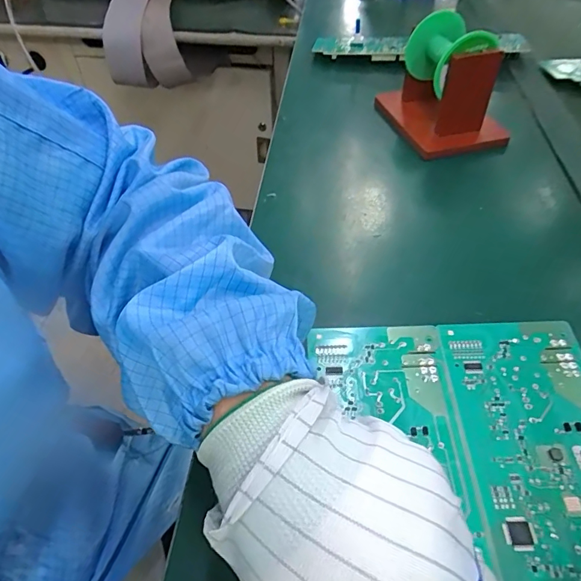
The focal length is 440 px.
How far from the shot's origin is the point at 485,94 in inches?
18.01

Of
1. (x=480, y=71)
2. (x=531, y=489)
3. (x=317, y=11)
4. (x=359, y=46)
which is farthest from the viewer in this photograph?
(x=317, y=11)

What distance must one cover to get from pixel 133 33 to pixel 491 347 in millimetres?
1034

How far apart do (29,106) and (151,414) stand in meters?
0.169

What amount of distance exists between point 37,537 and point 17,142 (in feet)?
0.685

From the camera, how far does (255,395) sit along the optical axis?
17.8 centimetres

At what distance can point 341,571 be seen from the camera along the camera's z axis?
14.0cm

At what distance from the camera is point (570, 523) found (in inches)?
8.18

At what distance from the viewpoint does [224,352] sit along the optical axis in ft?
0.605

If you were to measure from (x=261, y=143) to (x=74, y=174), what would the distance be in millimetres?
1013

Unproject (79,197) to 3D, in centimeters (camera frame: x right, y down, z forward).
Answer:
(-11.8, -5.2, 24.5)

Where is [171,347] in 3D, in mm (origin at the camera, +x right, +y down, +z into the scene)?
(-48, 23, 179)

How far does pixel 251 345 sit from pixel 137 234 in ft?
0.336

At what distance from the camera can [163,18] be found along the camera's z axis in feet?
3.007

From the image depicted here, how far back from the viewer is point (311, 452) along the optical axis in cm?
16.5

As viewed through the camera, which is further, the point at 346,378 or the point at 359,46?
the point at 359,46

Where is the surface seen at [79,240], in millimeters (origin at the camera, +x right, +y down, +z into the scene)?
(-123, -29, 256)

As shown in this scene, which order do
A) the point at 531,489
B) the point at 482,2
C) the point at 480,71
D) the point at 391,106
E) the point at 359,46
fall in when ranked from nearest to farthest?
the point at 531,489
the point at 480,71
the point at 391,106
the point at 359,46
the point at 482,2

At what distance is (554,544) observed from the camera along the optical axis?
203 millimetres

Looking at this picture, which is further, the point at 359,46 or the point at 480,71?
the point at 359,46

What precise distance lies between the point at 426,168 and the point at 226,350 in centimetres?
38.4

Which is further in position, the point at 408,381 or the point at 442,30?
the point at 442,30

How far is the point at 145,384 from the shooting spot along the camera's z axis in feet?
0.652
